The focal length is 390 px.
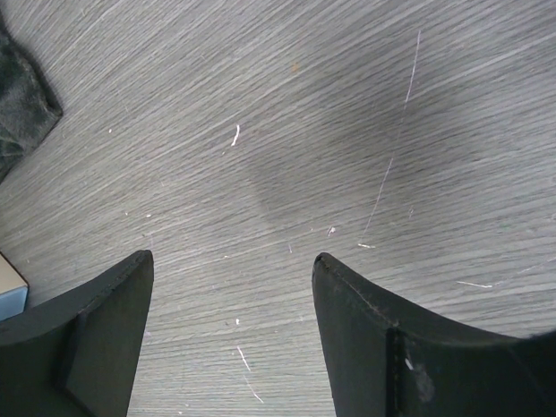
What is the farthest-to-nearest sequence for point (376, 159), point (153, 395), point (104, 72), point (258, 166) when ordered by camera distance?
1. point (153, 395)
2. point (104, 72)
3. point (258, 166)
4. point (376, 159)

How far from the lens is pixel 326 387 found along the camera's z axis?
216 millimetres

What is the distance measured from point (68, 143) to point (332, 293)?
0.805 feet

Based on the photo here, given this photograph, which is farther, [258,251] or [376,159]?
[258,251]

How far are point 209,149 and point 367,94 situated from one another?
0.091 m

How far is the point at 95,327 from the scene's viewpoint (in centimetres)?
8.6

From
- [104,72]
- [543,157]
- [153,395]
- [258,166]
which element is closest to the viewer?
[543,157]

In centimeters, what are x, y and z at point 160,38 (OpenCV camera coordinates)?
(-6.9, -9.9, 22.1)

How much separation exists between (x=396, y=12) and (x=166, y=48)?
0.126 m

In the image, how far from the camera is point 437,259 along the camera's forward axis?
0.583 feet

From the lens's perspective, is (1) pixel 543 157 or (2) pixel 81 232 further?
(2) pixel 81 232

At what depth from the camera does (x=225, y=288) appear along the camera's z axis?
23.5 cm

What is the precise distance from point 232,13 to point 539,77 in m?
0.138

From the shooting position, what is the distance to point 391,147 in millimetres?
177

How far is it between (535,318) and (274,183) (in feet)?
0.416

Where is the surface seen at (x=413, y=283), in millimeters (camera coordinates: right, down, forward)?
(61, 34, 184)

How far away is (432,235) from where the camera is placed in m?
0.176

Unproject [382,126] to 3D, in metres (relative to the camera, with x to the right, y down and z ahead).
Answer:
(0.046, -0.036, 0.177)

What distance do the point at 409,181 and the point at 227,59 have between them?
0.364 feet

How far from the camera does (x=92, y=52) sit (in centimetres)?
24.7

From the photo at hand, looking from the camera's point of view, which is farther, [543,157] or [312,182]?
[312,182]

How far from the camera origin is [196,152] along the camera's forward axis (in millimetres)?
225

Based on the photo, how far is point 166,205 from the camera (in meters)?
0.244
